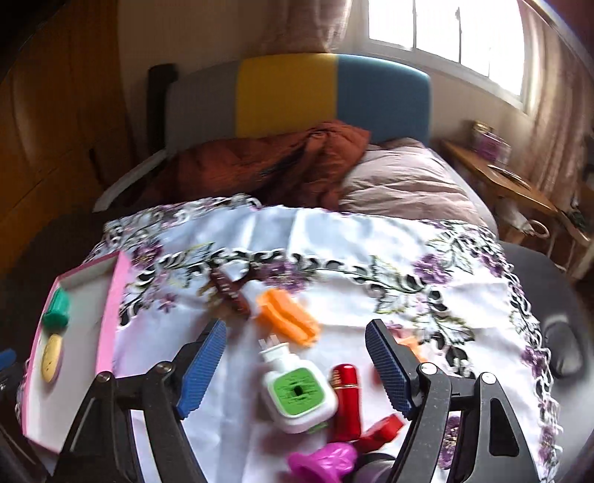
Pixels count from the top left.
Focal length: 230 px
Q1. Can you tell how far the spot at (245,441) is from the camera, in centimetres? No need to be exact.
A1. Roughly 15 centimetres

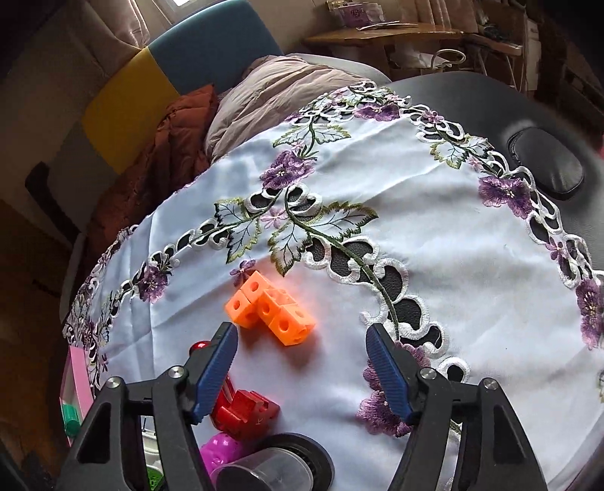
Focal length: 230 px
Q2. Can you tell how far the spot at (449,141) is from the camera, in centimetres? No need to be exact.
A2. Roughly 19 centimetres

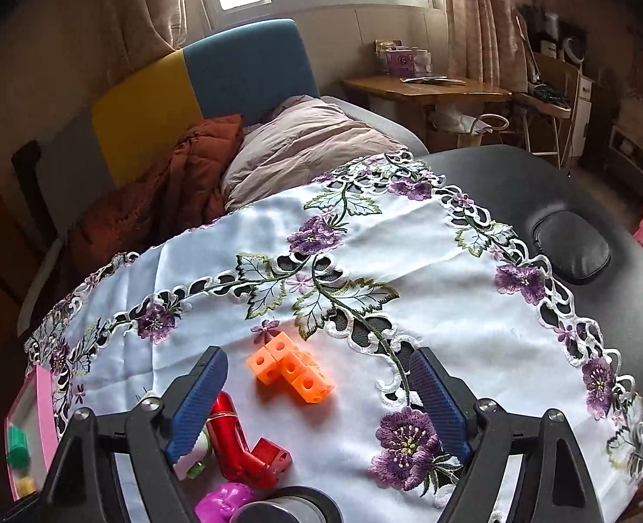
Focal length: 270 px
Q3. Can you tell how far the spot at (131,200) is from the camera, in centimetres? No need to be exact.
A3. Roughly 59 centimetres

